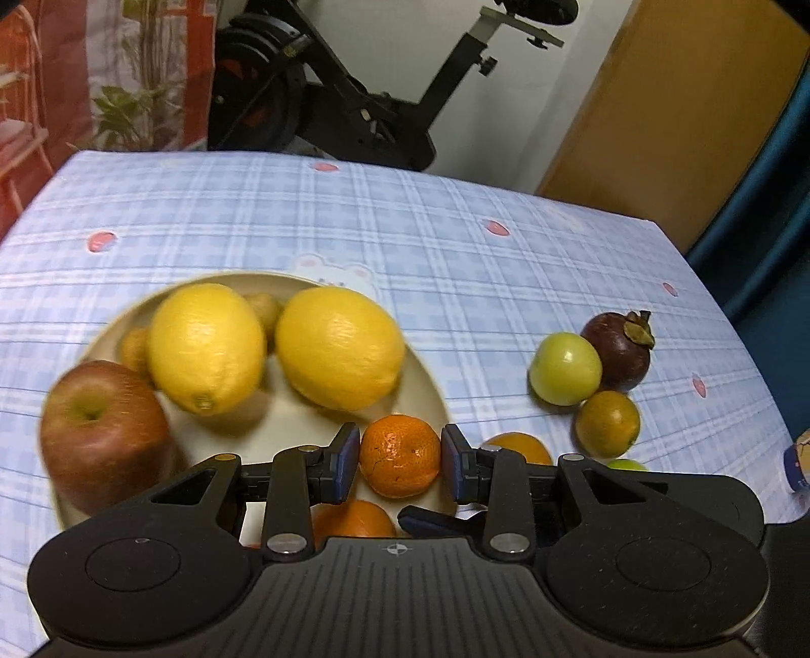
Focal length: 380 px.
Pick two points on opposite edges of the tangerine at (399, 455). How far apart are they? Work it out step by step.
Actual size ≈ 3.4 cm
Edge pixels: (399, 414), (399, 499)
Size in the image = 499 - 414 = 85 px
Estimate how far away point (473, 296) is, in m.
0.278
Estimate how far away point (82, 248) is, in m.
0.207
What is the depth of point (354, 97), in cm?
66.9
